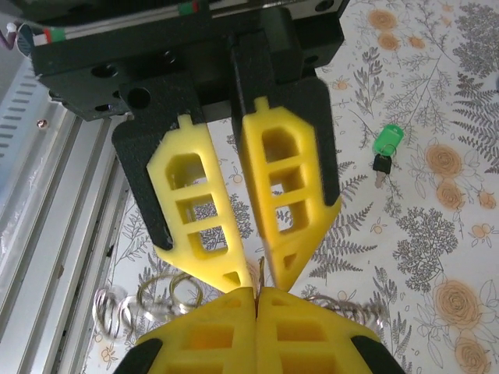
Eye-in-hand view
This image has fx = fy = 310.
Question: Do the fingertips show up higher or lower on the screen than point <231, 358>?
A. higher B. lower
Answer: A.

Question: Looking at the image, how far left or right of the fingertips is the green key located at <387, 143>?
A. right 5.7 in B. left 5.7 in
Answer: A.

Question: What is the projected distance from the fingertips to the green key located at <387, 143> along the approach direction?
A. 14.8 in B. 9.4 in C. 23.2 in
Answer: B.

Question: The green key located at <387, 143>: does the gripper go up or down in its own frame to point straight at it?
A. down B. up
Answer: A.

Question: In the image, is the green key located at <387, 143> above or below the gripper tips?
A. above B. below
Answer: A.

